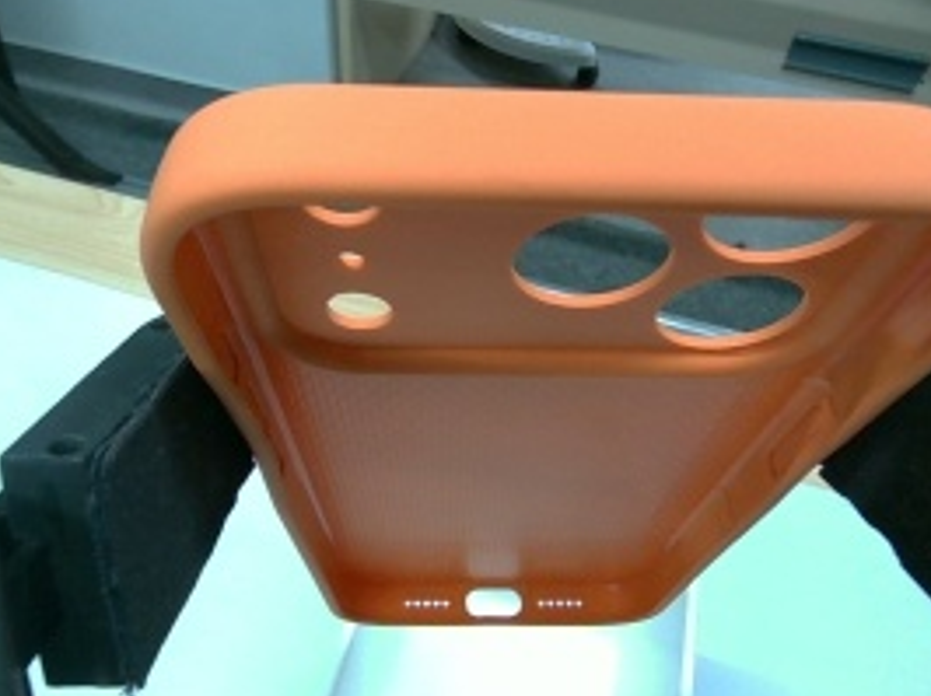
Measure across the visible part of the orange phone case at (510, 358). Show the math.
True size ≈ 6.9 cm
Edges: (183, 348), (924, 372)
Size in pixels = √((924 - 183)² + (372 - 348)²) = 741 px
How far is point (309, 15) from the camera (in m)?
1.43
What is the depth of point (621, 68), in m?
1.85
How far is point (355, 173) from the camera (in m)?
0.05
